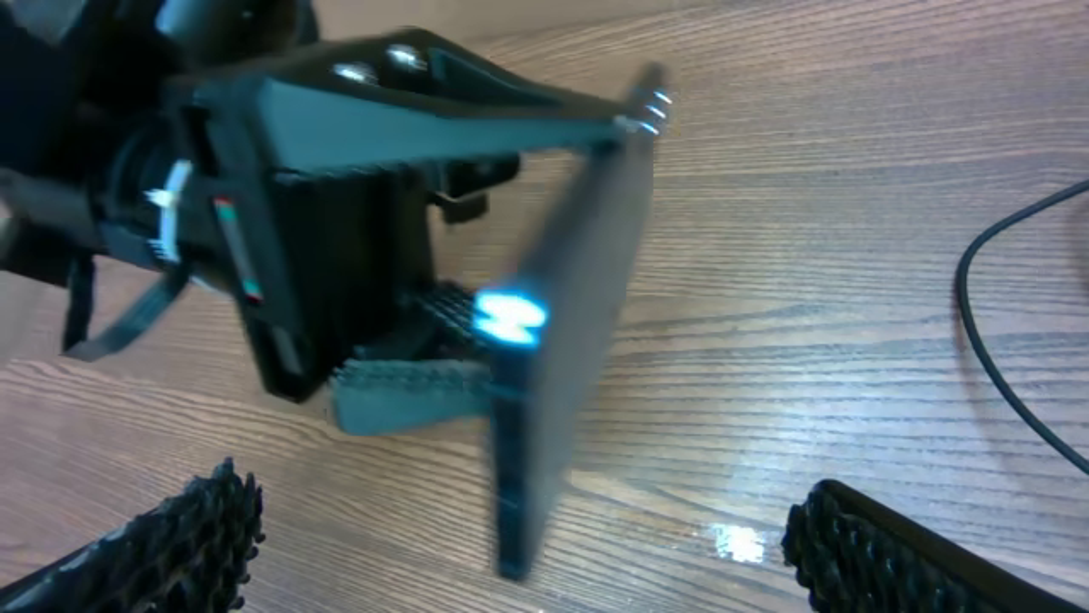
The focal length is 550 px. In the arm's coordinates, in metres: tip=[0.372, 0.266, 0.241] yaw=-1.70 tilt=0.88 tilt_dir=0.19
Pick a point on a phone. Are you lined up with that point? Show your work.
Phone: at (570, 307)
Where the gripper would land, going straight down: (538, 507)
Offset right in the picture ≈ 0.011 m
Offset up in the picture ≈ 0.031 m
Picture right, in the arm's axes = (cos(yaw), sin(yaw)) = (cos(-1.70), sin(-1.70)) = (-0.129, -0.992)
Picture up, in the arm's axes = (-sin(yaw), cos(yaw)) = (0.992, -0.129)
Move = offset right × picture right + offset up × picture up = 0.011 × (-0.129, -0.992) + 0.031 × (0.992, -0.129) = (0.029, -0.015) m
New position = tip + move = (0.372, 0.266) + (0.029, -0.015) = (0.401, 0.251) m
Length of the move = √(0.029² + (-0.015)²) = 0.033 m
Lined up (within 0.02 m)? 0.033 ≥ 0.02, so no
